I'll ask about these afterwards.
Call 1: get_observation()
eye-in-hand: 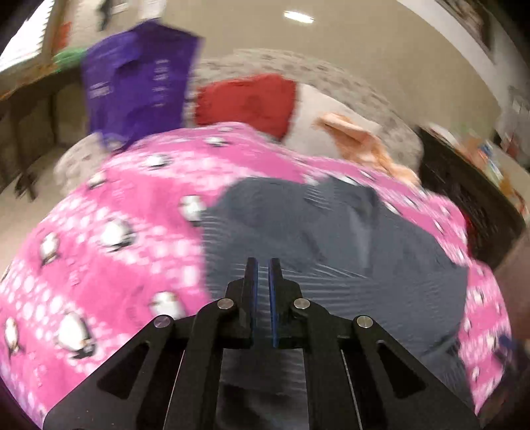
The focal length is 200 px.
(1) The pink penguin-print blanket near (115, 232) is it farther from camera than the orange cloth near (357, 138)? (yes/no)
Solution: no
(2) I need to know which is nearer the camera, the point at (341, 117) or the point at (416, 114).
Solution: the point at (341, 117)
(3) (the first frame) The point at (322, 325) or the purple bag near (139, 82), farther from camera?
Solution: the purple bag near (139, 82)
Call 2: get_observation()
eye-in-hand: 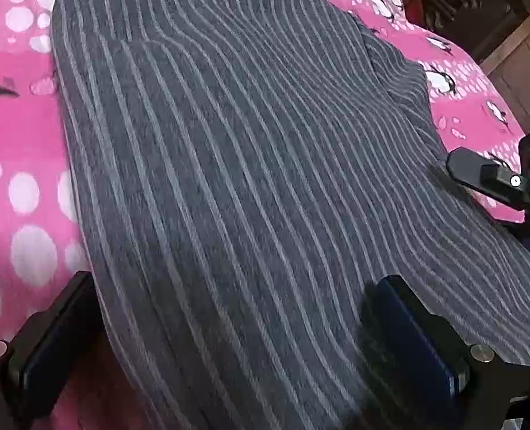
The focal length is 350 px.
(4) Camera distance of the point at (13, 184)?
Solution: 105 millimeters
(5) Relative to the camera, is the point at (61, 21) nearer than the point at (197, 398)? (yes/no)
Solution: no
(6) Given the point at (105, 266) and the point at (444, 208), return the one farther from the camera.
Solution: the point at (444, 208)
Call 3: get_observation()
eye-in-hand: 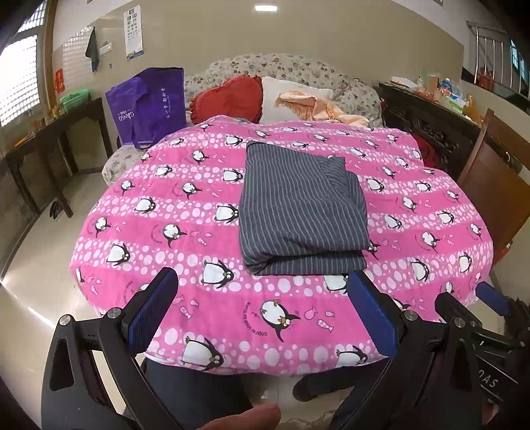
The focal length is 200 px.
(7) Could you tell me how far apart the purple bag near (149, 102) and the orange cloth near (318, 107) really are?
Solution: 753 millimeters
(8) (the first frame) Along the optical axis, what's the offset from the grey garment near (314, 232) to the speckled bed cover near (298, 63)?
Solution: 448 millimeters
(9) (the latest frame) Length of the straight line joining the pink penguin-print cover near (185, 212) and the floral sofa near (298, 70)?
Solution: 1068 millimeters
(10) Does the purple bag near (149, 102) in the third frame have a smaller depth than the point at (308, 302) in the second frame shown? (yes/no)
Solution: no
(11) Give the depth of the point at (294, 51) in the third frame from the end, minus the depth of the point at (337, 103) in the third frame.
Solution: -285 millimeters
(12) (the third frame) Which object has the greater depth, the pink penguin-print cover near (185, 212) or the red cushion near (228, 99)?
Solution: the red cushion
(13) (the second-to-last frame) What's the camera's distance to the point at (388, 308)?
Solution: 111 millimeters
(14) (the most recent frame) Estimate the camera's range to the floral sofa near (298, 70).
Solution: 950 millimeters
